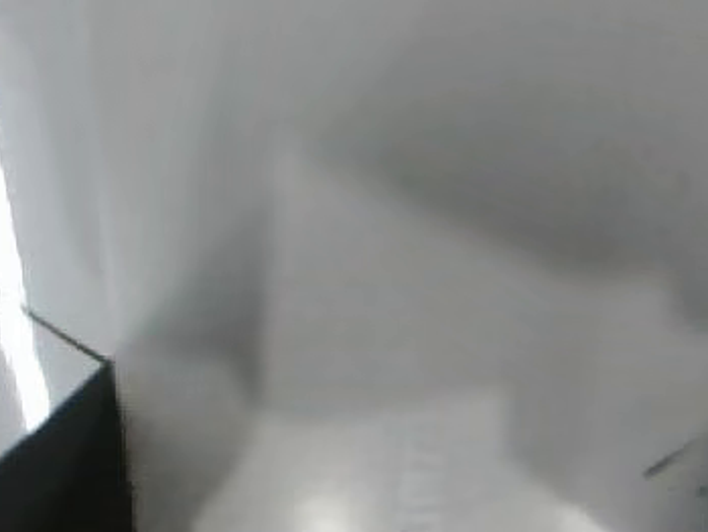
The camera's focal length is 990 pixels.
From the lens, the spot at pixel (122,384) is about 10.4 centimetres away.
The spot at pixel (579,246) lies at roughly 9.3 centimetres from the camera.
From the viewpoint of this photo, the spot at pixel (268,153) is 9.2 centimetres away.
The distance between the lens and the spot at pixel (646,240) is 9.2 centimetres.
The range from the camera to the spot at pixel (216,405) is 10.3 centimetres.
